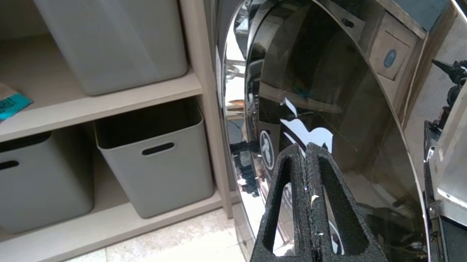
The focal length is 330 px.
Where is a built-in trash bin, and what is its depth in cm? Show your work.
Location: (157, 168)
Edges: (112, 171), (207, 148)
Apparent span = √((207 - 112)² + (171 - 148)²) = 98 px
Physical span ≈ 23.7 cm
Distance = focal length · physical span / apparent span = 330 · 23.7 / 98 = 79.8 cm
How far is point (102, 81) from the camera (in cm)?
69.8
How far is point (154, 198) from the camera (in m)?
0.927
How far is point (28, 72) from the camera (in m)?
0.778
